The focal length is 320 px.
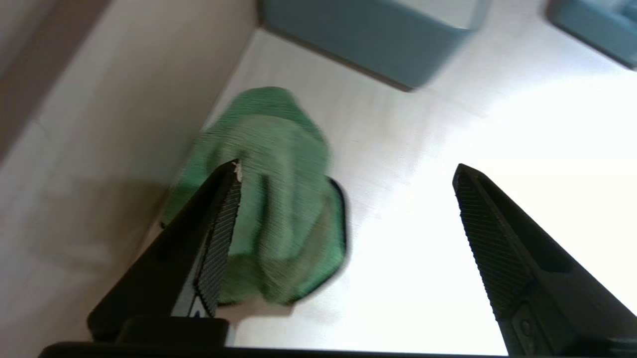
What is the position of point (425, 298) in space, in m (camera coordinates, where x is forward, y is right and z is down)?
(0.271, 0.089, 0.097)

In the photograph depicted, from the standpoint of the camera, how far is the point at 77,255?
0.181m

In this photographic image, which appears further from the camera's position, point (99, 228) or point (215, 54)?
point (215, 54)

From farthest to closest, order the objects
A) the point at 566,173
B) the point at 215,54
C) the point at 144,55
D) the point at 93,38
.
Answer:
the point at 566,173 → the point at 215,54 → the point at 144,55 → the point at 93,38

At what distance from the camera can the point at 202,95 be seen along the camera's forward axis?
254 mm

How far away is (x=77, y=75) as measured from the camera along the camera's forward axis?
0.427ft

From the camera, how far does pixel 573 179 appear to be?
0.314 meters

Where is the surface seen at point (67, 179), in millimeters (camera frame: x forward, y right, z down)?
(149, -116, -2)

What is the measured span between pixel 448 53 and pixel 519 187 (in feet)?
0.491

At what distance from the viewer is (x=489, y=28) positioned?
336 millimetres

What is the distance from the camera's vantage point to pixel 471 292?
27.7 cm

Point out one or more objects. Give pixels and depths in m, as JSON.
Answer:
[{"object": "cloth", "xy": [271, 199], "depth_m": 0.184}]

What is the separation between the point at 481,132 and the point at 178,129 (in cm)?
26.9

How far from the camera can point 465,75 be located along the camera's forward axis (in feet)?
1.048

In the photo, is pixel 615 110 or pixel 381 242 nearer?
pixel 381 242

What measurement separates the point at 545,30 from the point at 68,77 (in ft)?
1.388

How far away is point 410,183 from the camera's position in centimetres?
28.8

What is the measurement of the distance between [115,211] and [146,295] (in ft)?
0.531
